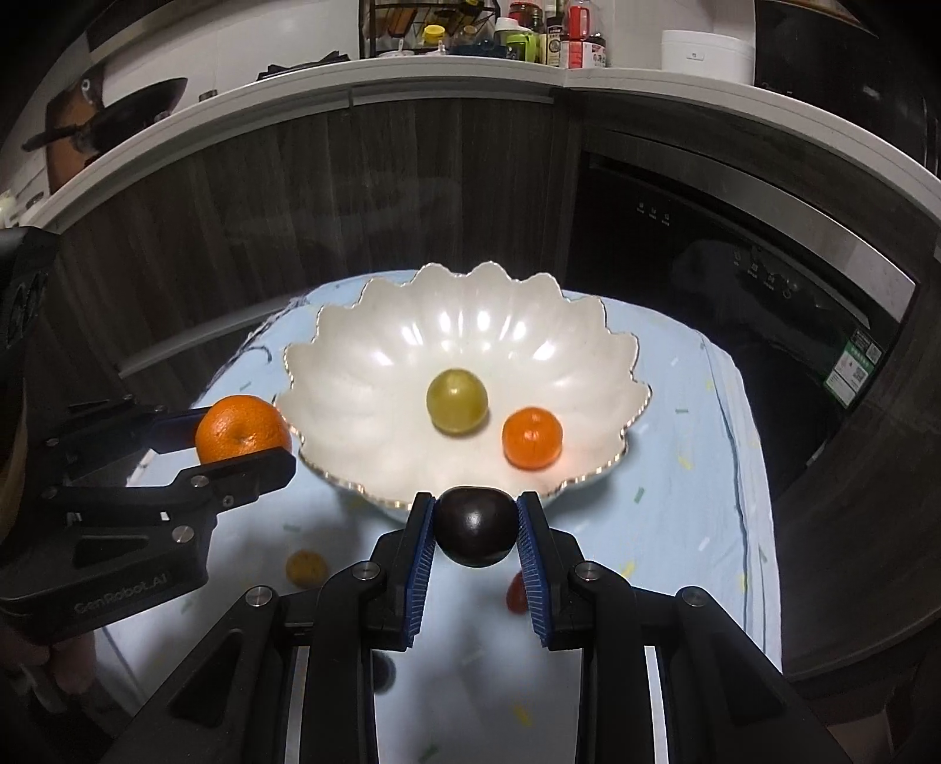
### Making a collage where they overlap and the real depth order is kept, which of the green fruit at (456, 399) or the dark fruit at (475, 520) goes in front?
the dark fruit

### Does a band rising from the image's bottom edge touch the green fruit at (456, 399) before it touches the dark fruit at (475, 520)?
no

### Measuring distance in pixels from the image's bottom edge, which of the dark fruit at (475, 520) or the green fruit at (456, 399) is farther?
the green fruit

